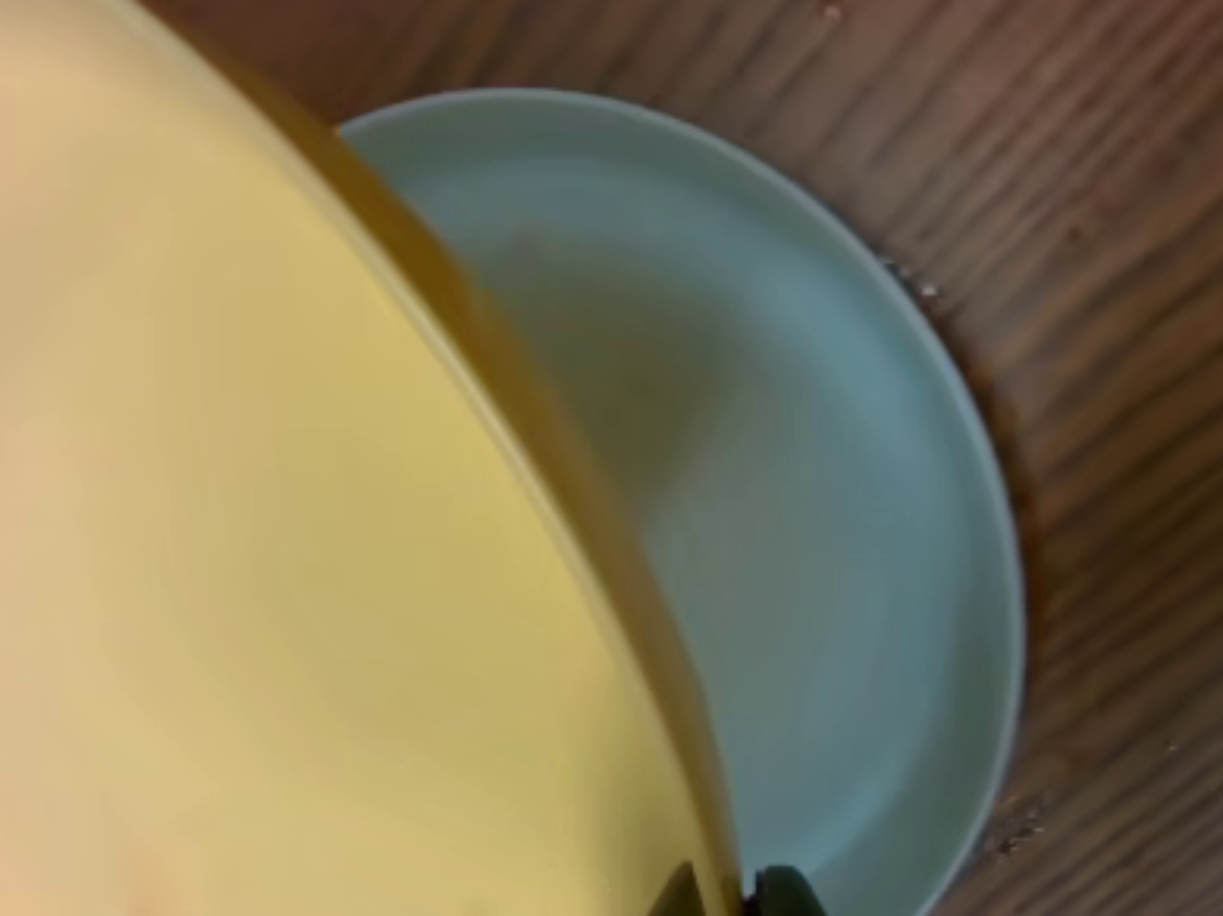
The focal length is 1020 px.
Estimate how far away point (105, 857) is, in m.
0.14
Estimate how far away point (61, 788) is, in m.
0.14
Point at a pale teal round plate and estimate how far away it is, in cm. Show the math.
Location: (807, 525)
Edges: (563, 91), (972, 847)
Size in pixels = sqrt((972 - 563)**2 + (847 - 91)**2) = 860 px
Actual size ~ 15.2 cm
Depth = focal length * actual size / size in pixels = 1020 * 15.2 / 860 = 18.0 cm
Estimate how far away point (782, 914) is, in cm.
8.0
